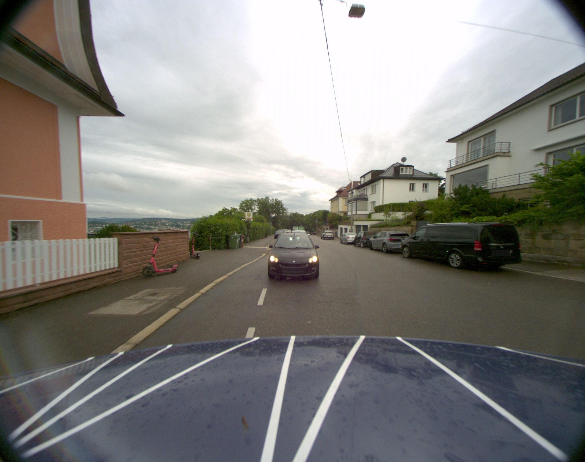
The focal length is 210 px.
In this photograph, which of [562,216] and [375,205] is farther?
[375,205]

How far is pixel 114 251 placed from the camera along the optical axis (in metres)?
5.57

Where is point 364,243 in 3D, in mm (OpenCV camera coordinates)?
(6624, 971, 19091)

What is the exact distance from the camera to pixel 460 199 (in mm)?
15537

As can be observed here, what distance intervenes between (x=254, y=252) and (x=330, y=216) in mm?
40637

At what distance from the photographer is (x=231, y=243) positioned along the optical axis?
14351 millimetres

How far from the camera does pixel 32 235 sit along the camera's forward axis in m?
5.34

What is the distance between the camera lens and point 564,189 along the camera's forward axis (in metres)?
8.12

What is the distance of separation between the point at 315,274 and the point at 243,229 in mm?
14100

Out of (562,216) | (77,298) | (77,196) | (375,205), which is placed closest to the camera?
(77,298)

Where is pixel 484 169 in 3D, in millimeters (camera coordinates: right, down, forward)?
(17968, -6009, 19338)

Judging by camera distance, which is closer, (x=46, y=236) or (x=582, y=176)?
(x=46, y=236)

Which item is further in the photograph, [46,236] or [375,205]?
[375,205]

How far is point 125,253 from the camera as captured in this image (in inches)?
229

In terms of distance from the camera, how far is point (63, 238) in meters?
6.01

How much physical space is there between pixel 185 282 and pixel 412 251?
10984 millimetres

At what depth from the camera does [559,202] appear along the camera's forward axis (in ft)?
28.3

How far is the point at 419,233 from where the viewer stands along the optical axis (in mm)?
10883

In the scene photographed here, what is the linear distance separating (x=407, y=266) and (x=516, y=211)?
949 centimetres

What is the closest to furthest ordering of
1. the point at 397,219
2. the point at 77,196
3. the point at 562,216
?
1. the point at 77,196
2. the point at 562,216
3. the point at 397,219

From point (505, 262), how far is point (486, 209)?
23.6 ft

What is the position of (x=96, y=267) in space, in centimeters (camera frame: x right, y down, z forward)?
(-483, 84, 502)

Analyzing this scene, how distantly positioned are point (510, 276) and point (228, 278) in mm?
10268
